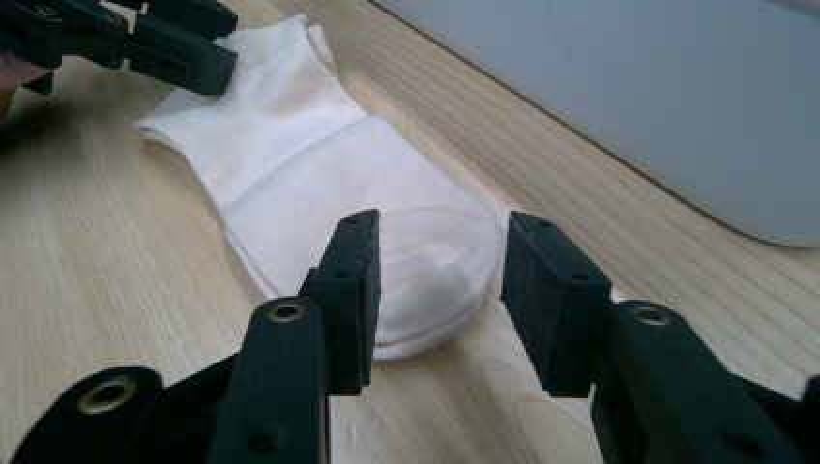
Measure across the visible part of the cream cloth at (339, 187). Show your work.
Physical span: about 8.1 cm
Edges: (249, 271), (398, 133)
Span in pixels = sqrt((398 - 249)^2 + (271 - 133)^2) = 203 px
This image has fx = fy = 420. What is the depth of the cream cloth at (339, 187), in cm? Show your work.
Distance from the camera = focal length * physical span / span in pixels = 420 * 8.1 / 203 = 16.8 cm
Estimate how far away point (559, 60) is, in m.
0.153
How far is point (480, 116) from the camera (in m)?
0.186
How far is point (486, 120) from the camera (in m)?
0.185
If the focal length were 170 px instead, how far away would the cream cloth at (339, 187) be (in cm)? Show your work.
Distance from the camera = focal length * physical span / span in pixels = 170 * 8.1 / 203 = 6.8 cm
